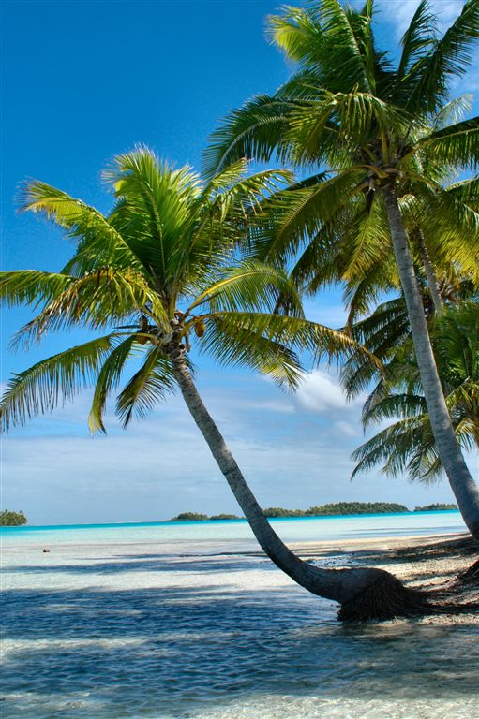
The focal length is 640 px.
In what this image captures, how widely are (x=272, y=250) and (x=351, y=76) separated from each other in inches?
128

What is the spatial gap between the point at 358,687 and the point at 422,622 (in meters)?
3.00

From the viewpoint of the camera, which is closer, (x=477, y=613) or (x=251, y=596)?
(x=477, y=613)

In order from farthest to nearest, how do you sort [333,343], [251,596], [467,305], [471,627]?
[467,305] → [251,596] → [333,343] → [471,627]

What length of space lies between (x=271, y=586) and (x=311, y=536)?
2288 cm

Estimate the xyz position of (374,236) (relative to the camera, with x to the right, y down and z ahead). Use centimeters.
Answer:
(275, -251, 1308)

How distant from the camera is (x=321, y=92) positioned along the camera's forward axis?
11.7 metres

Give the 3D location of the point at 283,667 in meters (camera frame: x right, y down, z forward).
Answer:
(0.46, 3.20, 6.65)

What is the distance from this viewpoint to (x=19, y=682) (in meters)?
6.61

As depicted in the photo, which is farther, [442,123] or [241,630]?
[442,123]

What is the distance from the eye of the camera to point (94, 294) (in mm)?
8461

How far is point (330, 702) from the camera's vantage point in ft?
17.6

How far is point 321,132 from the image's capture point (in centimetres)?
1007

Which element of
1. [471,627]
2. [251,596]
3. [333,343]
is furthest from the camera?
[251,596]

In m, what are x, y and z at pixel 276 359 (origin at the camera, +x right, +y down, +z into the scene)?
(0.63, 0.01, 10.70)

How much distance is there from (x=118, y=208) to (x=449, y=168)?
9.15 metres

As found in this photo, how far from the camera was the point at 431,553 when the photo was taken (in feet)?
55.4

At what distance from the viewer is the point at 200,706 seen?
5.48 metres

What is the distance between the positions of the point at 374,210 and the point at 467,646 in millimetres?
8391

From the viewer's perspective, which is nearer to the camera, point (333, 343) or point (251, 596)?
point (333, 343)

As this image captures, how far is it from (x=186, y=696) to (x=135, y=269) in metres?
5.69

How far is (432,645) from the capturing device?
7.00m

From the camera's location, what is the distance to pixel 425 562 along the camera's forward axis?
587 inches
